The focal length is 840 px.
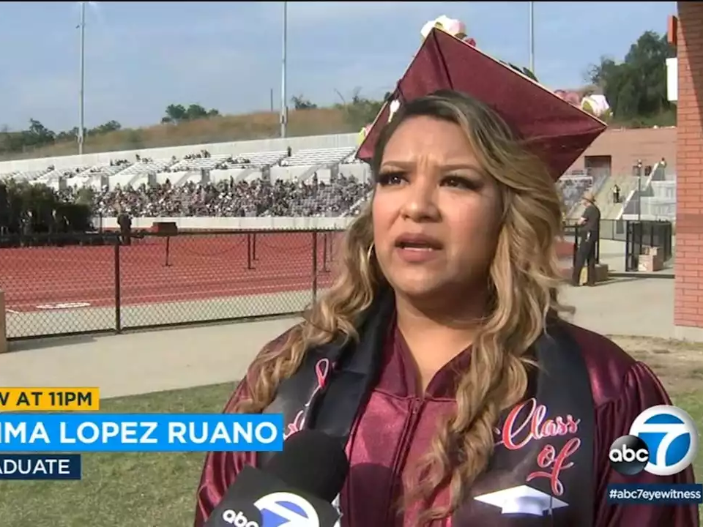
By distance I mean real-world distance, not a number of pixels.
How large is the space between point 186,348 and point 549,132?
25.0ft

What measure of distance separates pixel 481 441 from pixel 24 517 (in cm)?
340

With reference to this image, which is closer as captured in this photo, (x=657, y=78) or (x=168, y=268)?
(x=168, y=268)

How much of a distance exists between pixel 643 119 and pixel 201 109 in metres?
61.9

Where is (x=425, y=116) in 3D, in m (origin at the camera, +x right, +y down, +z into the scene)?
(0.15, -0.29, 1.68)

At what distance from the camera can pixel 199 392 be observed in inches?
269

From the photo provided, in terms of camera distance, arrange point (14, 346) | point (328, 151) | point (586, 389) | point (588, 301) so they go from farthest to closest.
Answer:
point (328, 151) → point (588, 301) → point (14, 346) → point (586, 389)

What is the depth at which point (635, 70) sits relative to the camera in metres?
47.2

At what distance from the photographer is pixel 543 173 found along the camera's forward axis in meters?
1.72

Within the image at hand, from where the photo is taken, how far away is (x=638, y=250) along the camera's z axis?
20.5 m

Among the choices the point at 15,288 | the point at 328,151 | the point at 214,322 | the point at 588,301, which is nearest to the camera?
the point at 214,322

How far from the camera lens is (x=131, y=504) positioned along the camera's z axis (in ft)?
14.5

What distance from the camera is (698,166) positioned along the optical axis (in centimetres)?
971

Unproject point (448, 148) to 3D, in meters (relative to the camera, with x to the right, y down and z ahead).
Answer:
(0.19, -0.22, 1.63)

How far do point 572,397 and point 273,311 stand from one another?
1080 centimetres

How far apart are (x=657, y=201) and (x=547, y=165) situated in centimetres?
4117

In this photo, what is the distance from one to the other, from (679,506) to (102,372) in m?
6.79

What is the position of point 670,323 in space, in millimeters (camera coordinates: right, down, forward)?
(4075, 772, 10856)

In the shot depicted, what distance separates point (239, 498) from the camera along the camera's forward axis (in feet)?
4.09

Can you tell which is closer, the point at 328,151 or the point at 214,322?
the point at 214,322

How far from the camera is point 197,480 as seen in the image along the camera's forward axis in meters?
4.80

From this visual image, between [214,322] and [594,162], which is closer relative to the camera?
[214,322]

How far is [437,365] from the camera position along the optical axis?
1728 millimetres
